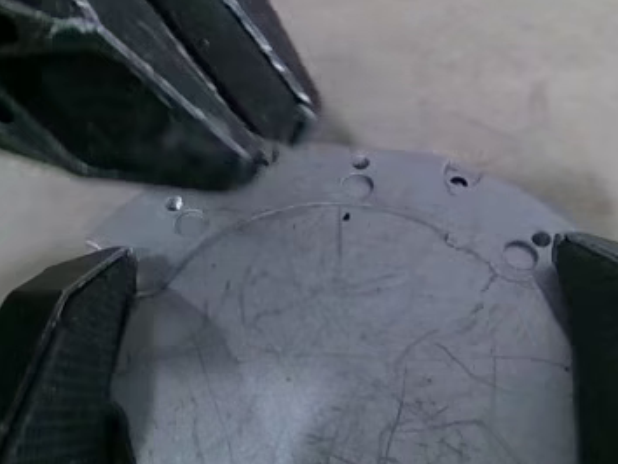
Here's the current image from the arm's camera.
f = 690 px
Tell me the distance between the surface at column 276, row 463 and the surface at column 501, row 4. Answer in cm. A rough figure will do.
approximately 15 cm

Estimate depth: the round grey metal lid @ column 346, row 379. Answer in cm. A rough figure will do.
approximately 9 cm

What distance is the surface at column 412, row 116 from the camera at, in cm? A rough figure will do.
approximately 17 cm

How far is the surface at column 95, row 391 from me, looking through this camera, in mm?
approximately 84 mm

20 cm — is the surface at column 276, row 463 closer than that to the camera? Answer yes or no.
yes

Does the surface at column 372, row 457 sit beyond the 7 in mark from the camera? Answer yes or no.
no

